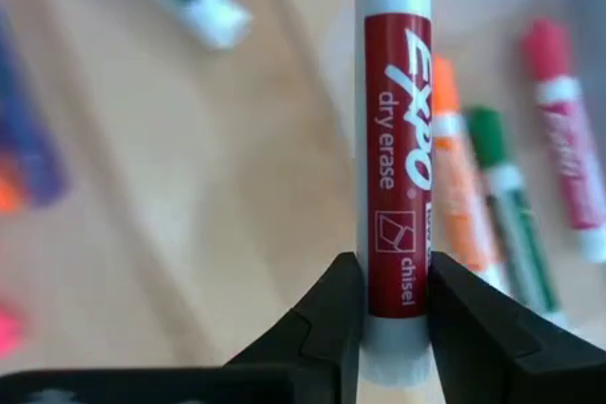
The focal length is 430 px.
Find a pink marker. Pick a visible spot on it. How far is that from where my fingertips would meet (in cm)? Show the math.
Where the fingertips would meet: at (399, 276), depth ≈ 10.9 cm
Pink marker: at (545, 41), depth ≈ 20.3 cm
Forward = object depth - fingertip depth = 20.3 - 10.9 = 9.4 cm
Right of the fingertips ≈ 7.8 cm
Down from the fingertips ≈ -9.4 cm
Distance = √(forward² + right² + down²) = √(9.4² + 7.8² + (-9.4)²) = 15.4 cm
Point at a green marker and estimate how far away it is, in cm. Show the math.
Position in the image: (501, 173)
Edge pixels: (498, 223), (532, 212)
Apparent size = √((532 - 498)² + (223 - 212)²) = 36 px
Real size ≈ 1.8 cm
Distance from the camera = focal length · real size / apparent size = 430 · 1.8 / 36 = 21.5 cm
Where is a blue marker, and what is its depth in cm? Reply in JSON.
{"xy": [25, 137], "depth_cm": 17.6}
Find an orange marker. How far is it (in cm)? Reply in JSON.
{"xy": [460, 194], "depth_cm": 20.3}
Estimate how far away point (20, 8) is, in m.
0.177
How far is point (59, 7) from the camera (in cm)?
17.9
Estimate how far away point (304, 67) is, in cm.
19.7
